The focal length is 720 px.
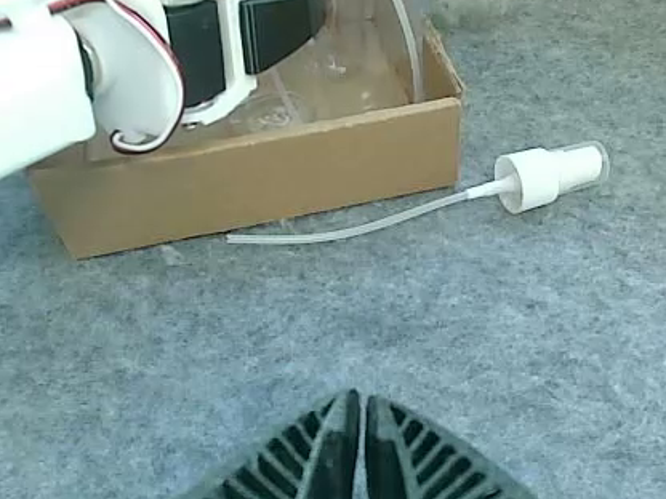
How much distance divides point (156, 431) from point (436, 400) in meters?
0.087

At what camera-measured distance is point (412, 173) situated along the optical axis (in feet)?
0.925

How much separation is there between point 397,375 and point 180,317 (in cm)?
8.1

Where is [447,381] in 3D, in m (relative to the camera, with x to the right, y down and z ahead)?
(0.037, 0.043, 0.228)

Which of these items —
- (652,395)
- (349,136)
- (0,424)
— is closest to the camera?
(652,395)

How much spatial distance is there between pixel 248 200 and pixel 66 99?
84 millimetres

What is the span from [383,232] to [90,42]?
119mm

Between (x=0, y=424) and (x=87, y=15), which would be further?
(x=0, y=424)

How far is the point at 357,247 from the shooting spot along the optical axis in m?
0.275

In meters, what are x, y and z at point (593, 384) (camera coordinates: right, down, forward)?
(0.082, 0.043, 0.220)

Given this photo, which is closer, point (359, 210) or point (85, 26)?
point (85, 26)

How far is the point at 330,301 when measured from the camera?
258 millimetres

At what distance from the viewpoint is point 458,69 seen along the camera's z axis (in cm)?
35.2

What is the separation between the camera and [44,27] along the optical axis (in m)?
0.203

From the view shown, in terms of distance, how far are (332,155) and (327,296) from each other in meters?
0.052

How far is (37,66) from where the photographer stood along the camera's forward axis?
0.198 meters

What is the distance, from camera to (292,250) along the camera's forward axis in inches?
10.93

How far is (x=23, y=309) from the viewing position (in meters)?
0.271

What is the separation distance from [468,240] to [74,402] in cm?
14.6

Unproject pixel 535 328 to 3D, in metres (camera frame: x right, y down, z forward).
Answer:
(0.069, 0.027, 0.238)

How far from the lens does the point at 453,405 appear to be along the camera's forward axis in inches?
8.73

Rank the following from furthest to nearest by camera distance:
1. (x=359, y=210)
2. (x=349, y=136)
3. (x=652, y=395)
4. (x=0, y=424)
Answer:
1. (x=359, y=210)
2. (x=349, y=136)
3. (x=0, y=424)
4. (x=652, y=395)
